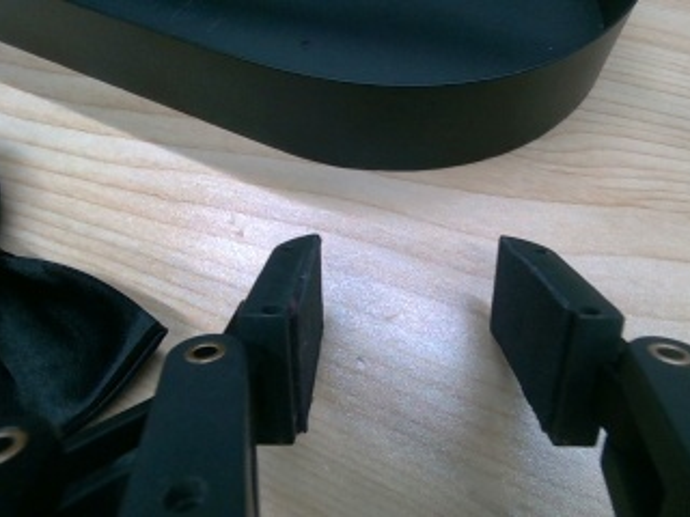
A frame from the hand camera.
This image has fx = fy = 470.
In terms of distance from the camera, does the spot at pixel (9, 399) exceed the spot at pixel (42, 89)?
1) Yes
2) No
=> 2)
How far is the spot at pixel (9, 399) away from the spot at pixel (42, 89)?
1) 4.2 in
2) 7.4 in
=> 1)
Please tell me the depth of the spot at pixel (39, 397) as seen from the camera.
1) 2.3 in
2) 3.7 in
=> 2)
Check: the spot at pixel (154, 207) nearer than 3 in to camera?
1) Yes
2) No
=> 2)
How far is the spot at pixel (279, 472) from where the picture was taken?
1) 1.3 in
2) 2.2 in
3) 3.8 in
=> 3)
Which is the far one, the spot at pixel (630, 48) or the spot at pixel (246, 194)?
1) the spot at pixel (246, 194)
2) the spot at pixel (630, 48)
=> 2)
